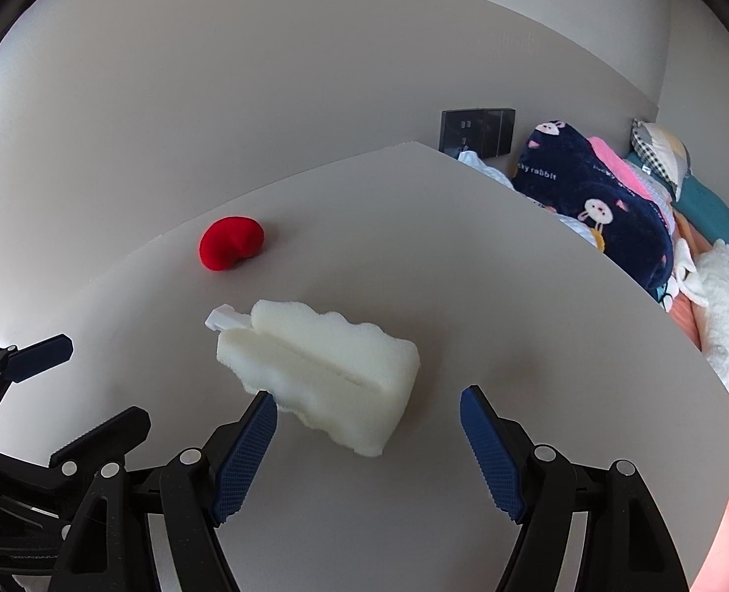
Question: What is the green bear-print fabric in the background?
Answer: The printed fabric is actually dark navy with white rabbits, and it looks like a blanket or cushion.

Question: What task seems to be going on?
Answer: Picking up a soft cream object

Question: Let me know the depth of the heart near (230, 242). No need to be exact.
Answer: 0.19 m

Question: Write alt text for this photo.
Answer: A black gripper reaches over a grey surface holding a soft cream object and a small red one, with colourful bedding behind.

